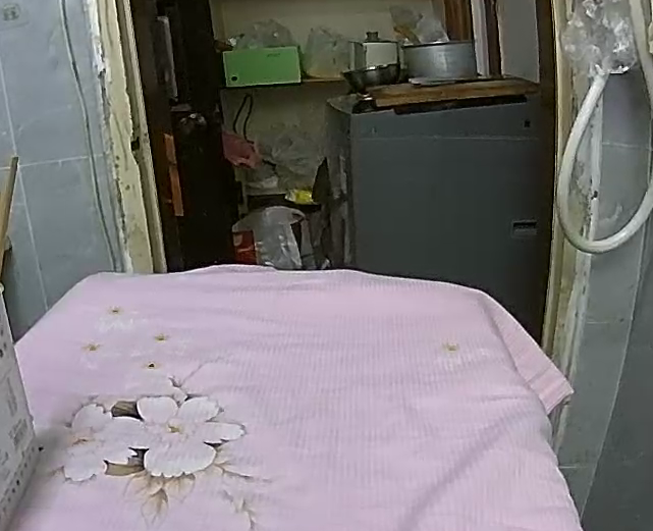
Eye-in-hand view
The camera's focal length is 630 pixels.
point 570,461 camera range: 112 centimeters
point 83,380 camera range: 51 centimeters
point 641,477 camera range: 91 centimeters
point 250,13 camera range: 213 centimeters
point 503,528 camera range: 34 centimeters
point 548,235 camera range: 105 centimeters
